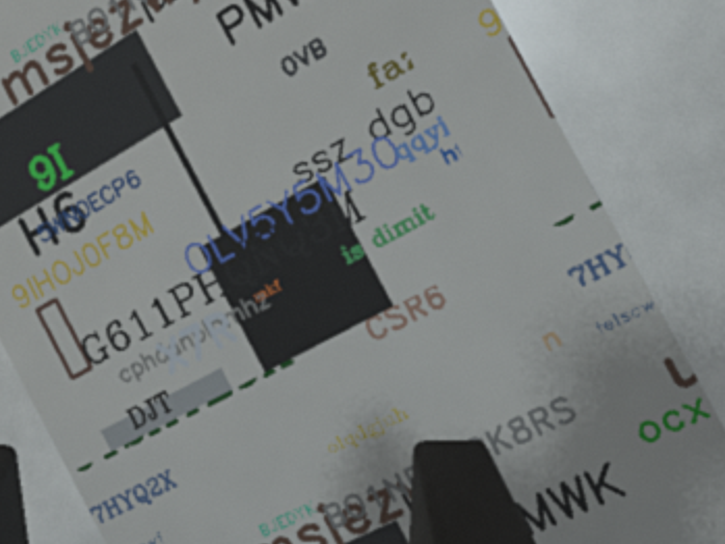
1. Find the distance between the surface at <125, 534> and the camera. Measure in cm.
Roughly 35 cm from the viewpoint.
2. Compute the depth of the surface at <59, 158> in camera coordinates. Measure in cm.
35 cm.
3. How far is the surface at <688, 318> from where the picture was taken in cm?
It's 31 cm away.
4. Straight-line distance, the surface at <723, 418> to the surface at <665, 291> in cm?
~4 cm
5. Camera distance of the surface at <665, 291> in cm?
Roughly 31 cm from the viewpoint.
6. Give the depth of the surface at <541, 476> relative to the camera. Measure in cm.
It's 33 cm away.
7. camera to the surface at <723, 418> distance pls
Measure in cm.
Roughly 32 cm from the viewpoint.
